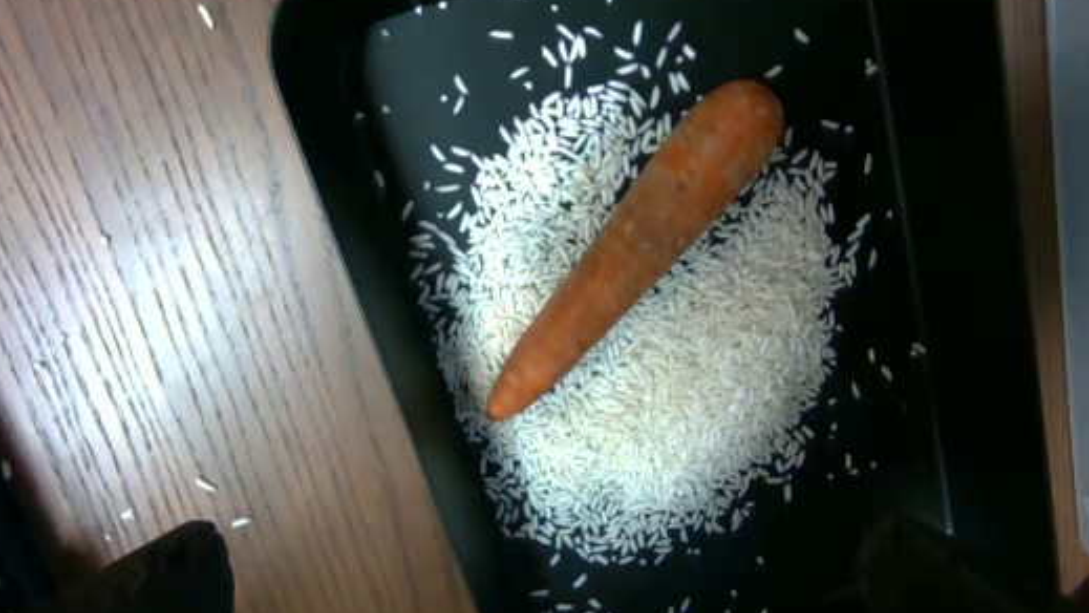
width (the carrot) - 2 cm
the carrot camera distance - 19 cm
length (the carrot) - 13 cm
